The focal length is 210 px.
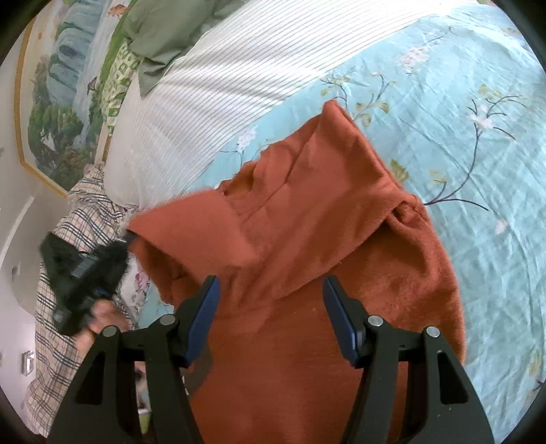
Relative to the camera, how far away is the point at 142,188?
25.99 inches

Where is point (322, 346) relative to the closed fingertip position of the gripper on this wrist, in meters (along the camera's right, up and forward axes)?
(0.042, -0.061, 0.018)

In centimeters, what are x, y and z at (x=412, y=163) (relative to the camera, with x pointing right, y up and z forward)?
(13.2, 5.8, 15.7)

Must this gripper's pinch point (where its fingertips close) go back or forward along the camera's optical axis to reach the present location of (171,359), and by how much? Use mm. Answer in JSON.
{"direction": "back", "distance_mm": 74}

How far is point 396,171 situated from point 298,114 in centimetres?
25.5

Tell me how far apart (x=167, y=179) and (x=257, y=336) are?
1.955ft

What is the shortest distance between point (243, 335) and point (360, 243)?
0.17 meters

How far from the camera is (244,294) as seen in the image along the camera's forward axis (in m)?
0.27

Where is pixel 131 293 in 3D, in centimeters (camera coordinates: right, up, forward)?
(-49.8, -24.6, 61.2)

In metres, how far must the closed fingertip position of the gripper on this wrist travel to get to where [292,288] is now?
0.09

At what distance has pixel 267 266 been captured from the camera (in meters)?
0.27

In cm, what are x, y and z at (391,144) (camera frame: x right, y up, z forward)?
(12.8, 8.5, 18.4)

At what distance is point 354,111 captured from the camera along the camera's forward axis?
24.1 cm

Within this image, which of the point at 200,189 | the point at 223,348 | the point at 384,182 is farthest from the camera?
the point at 200,189

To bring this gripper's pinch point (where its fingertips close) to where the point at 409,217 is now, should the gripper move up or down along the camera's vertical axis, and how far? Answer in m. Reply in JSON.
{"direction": "up", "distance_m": 0.042}

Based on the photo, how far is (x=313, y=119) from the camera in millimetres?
285

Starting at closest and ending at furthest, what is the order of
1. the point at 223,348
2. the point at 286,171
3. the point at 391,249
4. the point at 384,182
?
1. the point at 391,249
2. the point at 384,182
3. the point at 223,348
4. the point at 286,171

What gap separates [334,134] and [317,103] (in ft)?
0.43

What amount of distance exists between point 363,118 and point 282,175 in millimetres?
150

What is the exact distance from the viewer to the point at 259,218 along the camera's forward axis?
1.048ft

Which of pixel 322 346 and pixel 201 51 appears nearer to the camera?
pixel 322 346

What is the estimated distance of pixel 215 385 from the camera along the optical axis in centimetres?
21.2

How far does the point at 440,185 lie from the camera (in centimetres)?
12.7

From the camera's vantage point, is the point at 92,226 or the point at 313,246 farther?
the point at 92,226

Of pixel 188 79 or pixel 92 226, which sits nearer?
pixel 188 79

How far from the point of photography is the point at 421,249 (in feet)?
0.37

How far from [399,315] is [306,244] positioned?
0.13 meters
